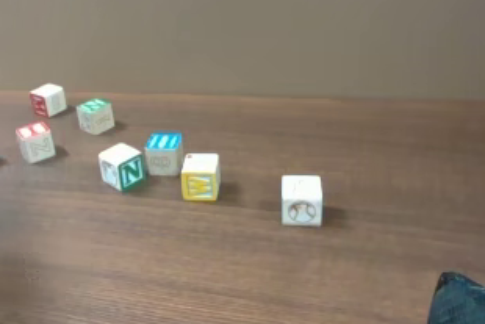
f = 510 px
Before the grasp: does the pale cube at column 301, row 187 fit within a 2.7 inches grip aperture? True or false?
True.
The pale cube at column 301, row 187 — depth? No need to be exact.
Around 40 centimeters.
